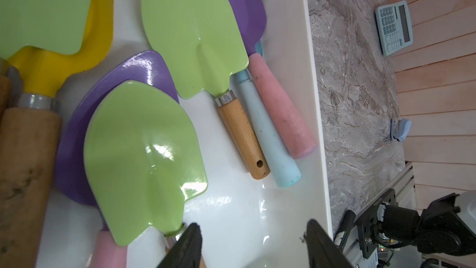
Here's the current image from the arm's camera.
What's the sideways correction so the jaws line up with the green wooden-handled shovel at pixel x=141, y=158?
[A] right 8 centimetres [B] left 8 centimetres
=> [B] left 8 centimetres
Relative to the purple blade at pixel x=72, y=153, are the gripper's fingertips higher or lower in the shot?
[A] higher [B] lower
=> [B] lower
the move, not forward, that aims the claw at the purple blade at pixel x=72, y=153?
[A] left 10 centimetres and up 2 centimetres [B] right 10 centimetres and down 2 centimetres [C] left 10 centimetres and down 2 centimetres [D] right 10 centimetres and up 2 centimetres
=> [A] left 10 centimetres and up 2 centimetres
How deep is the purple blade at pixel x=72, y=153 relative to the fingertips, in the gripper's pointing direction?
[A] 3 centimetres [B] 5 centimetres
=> [A] 3 centimetres
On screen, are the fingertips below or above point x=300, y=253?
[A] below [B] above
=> [B] above
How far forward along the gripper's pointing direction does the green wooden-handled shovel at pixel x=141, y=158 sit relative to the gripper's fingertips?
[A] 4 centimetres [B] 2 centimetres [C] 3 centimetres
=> [A] 4 centimetres
